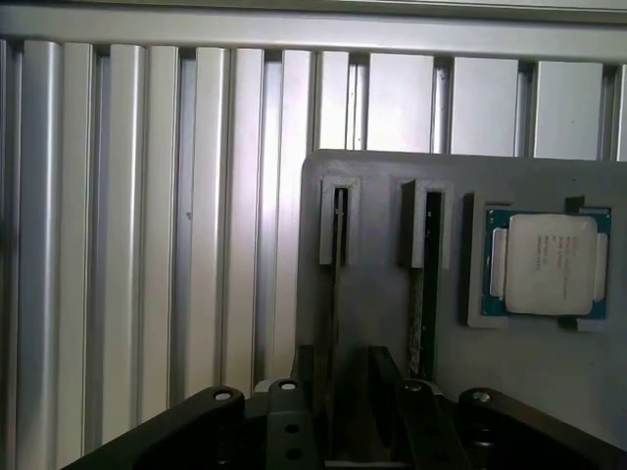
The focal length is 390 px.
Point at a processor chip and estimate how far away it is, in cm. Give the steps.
Pixel: (552, 247)
Edge pixels: (548, 315), (553, 214)
Apparent size = √((553 − 548)² + (315 − 214)²) = 101 px
Real size ≈ 4.2 cm
Distance = focal length × real size / apparent size = 390 × 4.2 / 101 = 16.2 cm
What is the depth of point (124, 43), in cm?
17.8
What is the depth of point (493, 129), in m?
0.178
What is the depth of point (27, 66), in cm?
17.8
